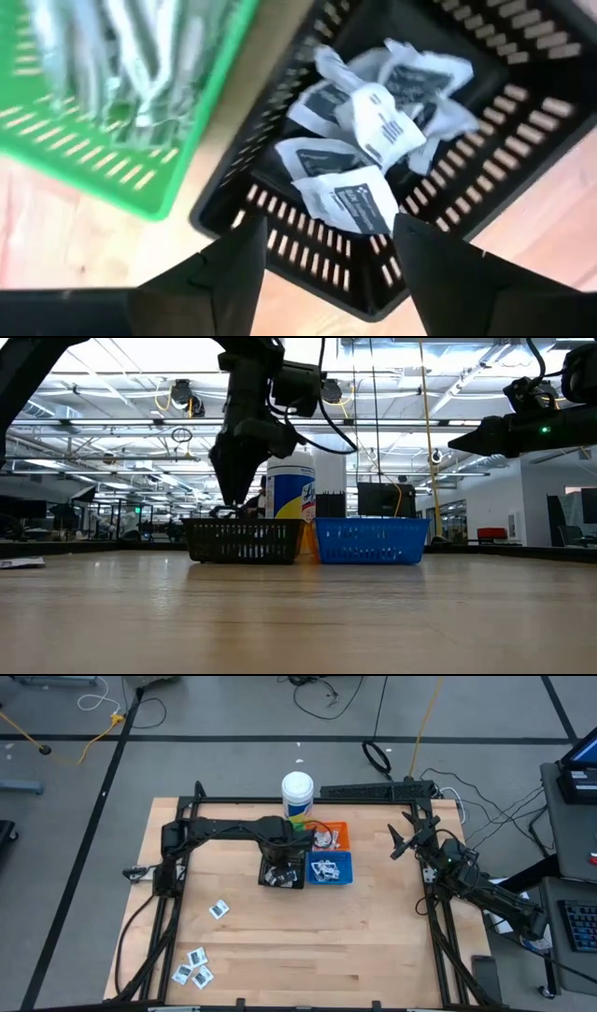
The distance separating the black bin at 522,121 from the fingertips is 10.1 centimetres.
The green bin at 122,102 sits 11.8 centimetres from the gripper's fingertips.
